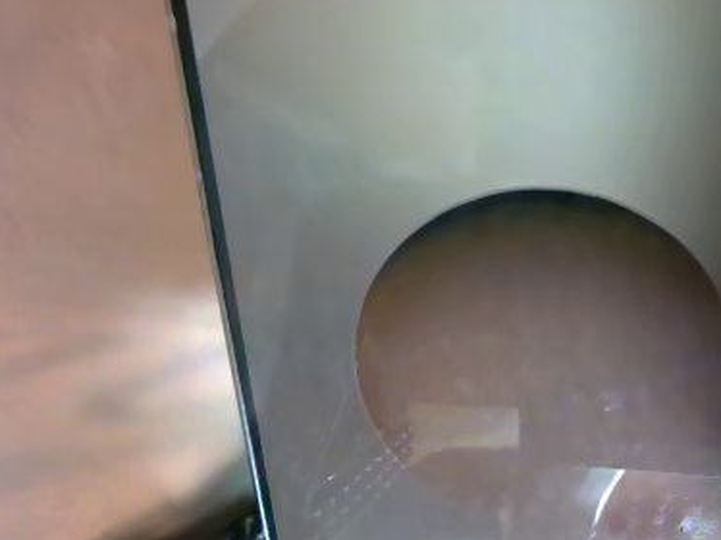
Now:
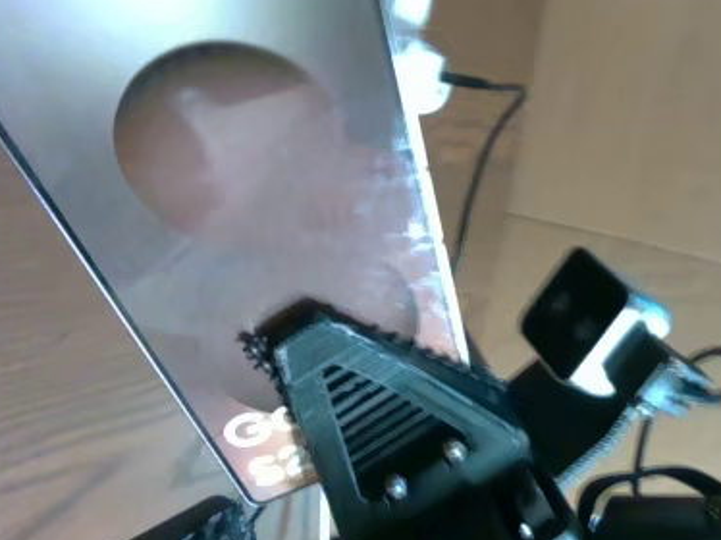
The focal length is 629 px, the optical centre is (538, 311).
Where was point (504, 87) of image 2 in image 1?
hidden
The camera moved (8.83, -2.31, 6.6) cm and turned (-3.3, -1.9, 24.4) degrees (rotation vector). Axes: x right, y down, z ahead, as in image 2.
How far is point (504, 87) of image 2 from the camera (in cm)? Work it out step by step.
Match in image 1: hidden, so can't triangulate
Estimated depth ≈ 76.3 cm
